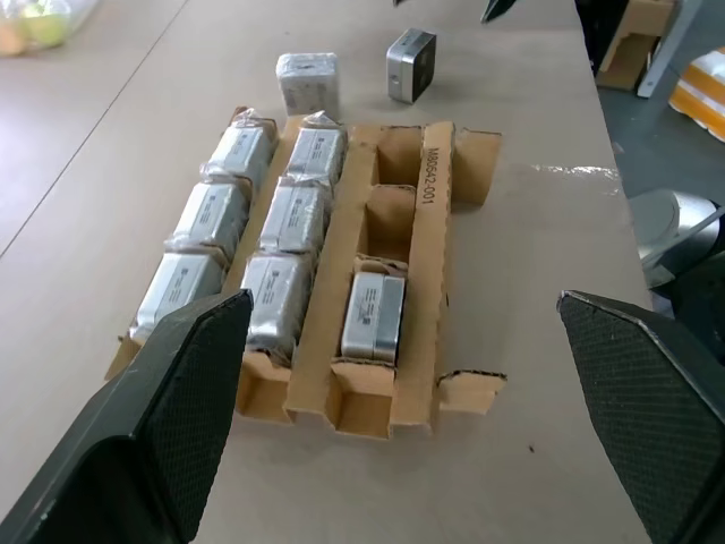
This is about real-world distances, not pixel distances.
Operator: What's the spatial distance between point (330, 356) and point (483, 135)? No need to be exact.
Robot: around 14 cm
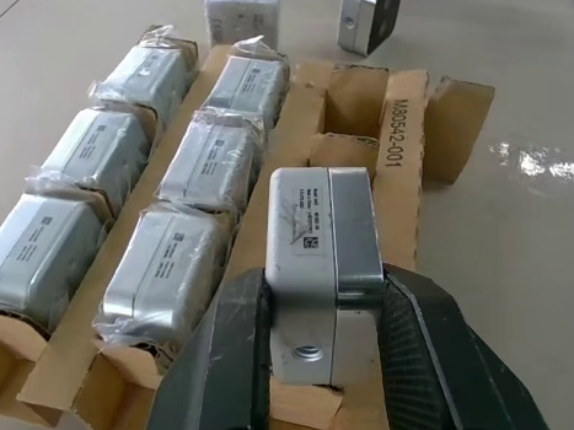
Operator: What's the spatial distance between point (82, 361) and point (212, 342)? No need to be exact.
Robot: around 8 cm
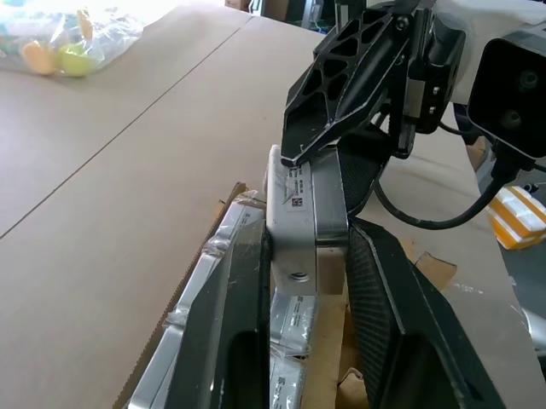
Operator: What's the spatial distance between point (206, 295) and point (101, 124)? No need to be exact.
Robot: around 32 cm
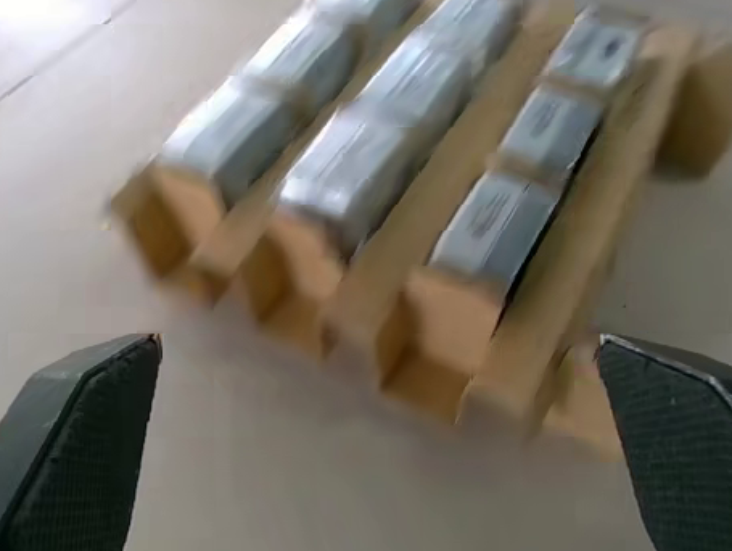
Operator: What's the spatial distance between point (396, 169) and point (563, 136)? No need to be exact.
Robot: around 5 cm
